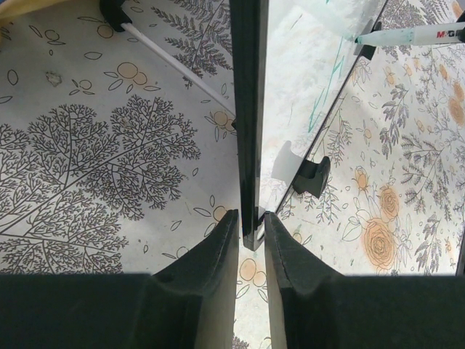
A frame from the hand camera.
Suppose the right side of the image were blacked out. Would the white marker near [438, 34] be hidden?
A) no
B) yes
B)

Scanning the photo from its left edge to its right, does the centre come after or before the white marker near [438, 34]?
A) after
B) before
B)

